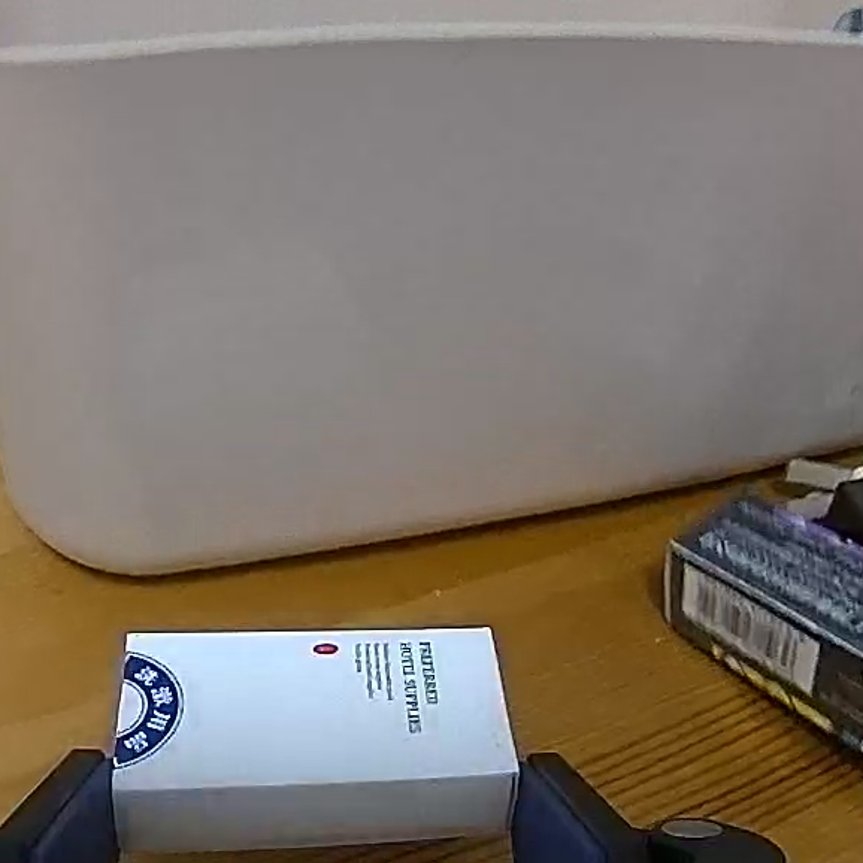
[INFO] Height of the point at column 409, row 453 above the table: 1.3 inches
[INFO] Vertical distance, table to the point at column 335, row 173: 3.8 inches
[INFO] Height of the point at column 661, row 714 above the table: 0.0 inches
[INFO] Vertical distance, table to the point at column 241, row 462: 1.4 inches
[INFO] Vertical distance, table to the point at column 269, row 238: 3.4 inches
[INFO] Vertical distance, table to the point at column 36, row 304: 2.9 inches
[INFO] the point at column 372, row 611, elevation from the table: 0.0 inches
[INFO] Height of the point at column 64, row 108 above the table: 4.4 inches
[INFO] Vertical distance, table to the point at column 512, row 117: 4.1 inches
